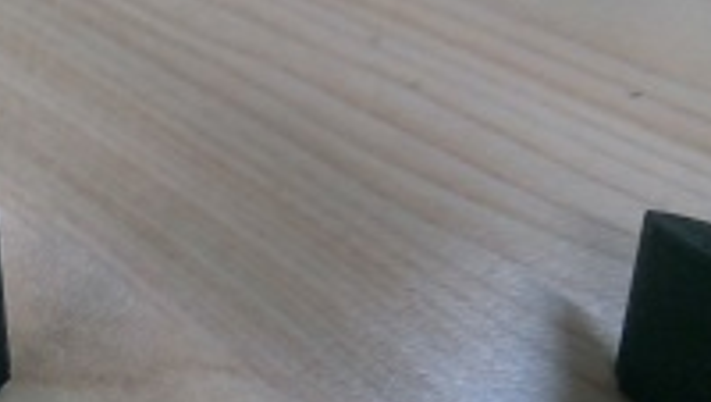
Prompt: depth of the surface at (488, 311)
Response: It's about 14.5 cm away.

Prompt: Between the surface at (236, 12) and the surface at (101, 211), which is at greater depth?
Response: The surface at (236, 12).

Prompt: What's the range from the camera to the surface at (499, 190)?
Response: Roughly 15.6 cm.

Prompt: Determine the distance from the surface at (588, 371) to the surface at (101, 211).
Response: Roughly 9.4 cm in a straight line.

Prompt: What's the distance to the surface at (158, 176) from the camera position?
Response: The depth is 14.9 cm.

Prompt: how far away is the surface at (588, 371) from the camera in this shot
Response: It's roughly 14.3 cm from the lens.

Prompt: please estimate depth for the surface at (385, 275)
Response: 14.6 cm or so.

